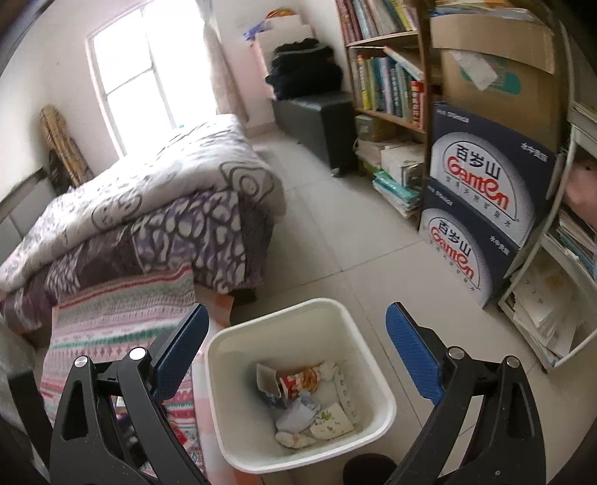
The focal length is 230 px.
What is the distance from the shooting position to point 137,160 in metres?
1.003

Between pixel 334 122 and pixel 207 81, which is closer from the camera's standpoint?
pixel 334 122

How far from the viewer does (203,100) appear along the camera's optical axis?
1918 millimetres

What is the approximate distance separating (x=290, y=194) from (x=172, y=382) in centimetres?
109.2

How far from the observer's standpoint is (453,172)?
0.493m

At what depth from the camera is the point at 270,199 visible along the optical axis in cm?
58.3

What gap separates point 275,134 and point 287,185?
1.174 m

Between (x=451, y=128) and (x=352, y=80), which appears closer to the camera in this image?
(x=451, y=128)

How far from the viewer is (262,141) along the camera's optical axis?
1972 millimetres

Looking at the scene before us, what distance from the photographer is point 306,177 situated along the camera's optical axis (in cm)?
123.1

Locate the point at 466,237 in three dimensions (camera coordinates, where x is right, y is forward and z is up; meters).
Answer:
(0.456, 0.503, 0.018)

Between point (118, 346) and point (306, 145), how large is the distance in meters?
1.408

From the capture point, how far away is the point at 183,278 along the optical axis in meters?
0.438

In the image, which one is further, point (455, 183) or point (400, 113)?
point (400, 113)

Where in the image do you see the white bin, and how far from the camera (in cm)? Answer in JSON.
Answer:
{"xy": [377, 388], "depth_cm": 23.9}

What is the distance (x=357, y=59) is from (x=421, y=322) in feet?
3.230

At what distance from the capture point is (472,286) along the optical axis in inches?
20.40

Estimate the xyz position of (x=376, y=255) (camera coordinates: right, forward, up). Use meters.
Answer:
(0.258, 0.733, -0.039)
